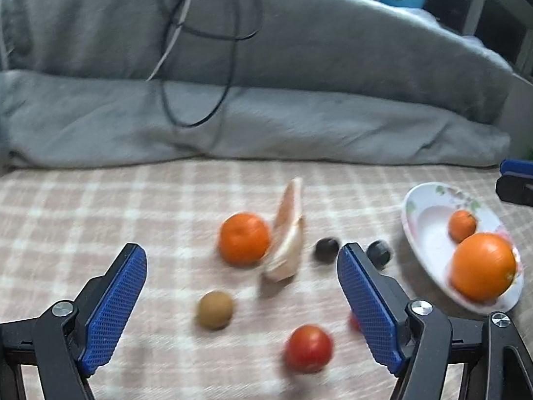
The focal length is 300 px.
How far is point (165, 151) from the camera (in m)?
0.31
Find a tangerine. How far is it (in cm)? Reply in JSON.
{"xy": [461, 226], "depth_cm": 26.4}
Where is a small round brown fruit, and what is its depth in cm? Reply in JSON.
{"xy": [217, 306], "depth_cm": 18.4}
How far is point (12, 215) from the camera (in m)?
0.22
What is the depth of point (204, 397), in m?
0.14
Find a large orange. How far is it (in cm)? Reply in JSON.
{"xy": [243, 240], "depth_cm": 22.2}
